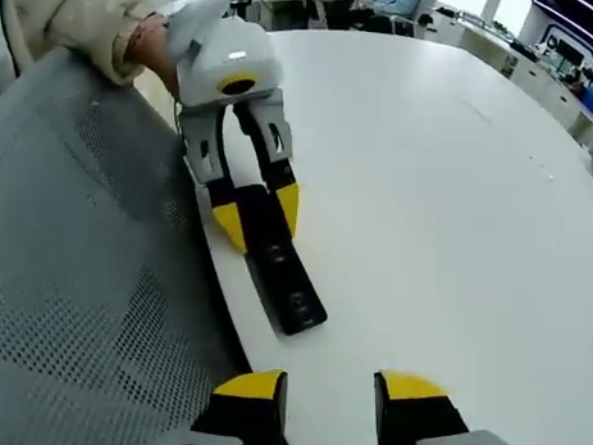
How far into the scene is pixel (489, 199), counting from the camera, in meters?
In camera coordinates, pixel (489, 199) has a depth of 0.294 m.

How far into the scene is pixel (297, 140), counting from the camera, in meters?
In camera coordinates, pixel (297, 140) has a depth of 0.335 m.

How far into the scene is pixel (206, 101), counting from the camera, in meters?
In camera coordinates, pixel (206, 101) has a depth of 0.173 m.

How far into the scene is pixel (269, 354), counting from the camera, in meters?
In camera coordinates, pixel (269, 354) has a depth of 0.188 m.

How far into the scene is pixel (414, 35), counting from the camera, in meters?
In camera coordinates, pixel (414, 35) has a depth of 1.724 m.

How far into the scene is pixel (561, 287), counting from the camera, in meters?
In camera coordinates, pixel (561, 287) has a depth of 0.215 m.

